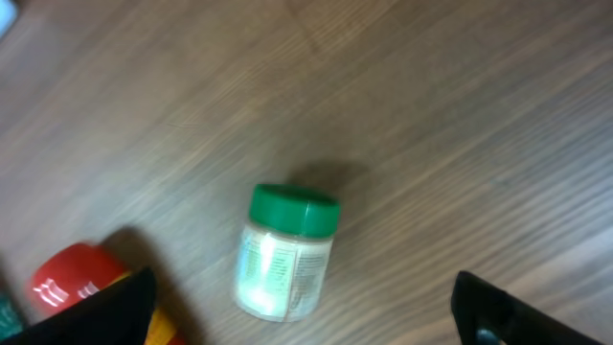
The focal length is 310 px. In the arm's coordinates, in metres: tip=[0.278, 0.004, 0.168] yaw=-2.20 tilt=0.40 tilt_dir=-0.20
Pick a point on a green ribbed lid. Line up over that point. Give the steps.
Green ribbed lid: at (292, 209)
Going straight down, the gripper lands at: (335, 210)
Error right in the image ≈ -0.026 m
Error up in the image ≈ 0.003 m
Image right, in the arm's axes = (cos(yaw), sin(yaw)) = (cos(-2.20), sin(-2.20)) = (-0.589, -0.808)
Image up, in the arm's axes = (-sin(yaw), cos(yaw)) = (0.808, -0.589)
Move = error right · image right + error up · image up = -0.026 · (-0.589, -0.808) + 0.003 · (0.808, -0.589) = (0.018, 0.019) m
Target = tip + move = (0.278, 0.004) + (0.018, 0.019) = (0.296, 0.023) m
Distance to move = √(0.018² + 0.019²) = 0.026 m
Lined up before moving (within 0.02 m)? 0.026 ≥ 0.02, so no
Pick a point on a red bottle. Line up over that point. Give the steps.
Red bottle: at (81, 269)
Going straight down, the gripper lands at: (335, 210)
Error right in the image ≈ -0.210 m
Error up in the image ≈ -0.059 m
Image right, in the arm's axes = (cos(yaw), sin(yaw)) = (cos(-2.20), sin(-2.20)) = (-0.589, -0.808)
Image up, in the arm's axes = (-sin(yaw), cos(yaw)) = (0.808, -0.589)
Move = error right · image right + error up · image up = -0.210 · (-0.589, -0.808) + (-0.059) · (0.808, -0.589) = (0.076, 0.204) m
Target = tip + move = (0.278, 0.004) + (0.076, 0.204) = (0.354, 0.208) m
Distance to move = √(0.076² + 0.204²) = 0.218 m
Lined up before moving (within 0.02 m)? 0.218 ≥ 0.02, so no
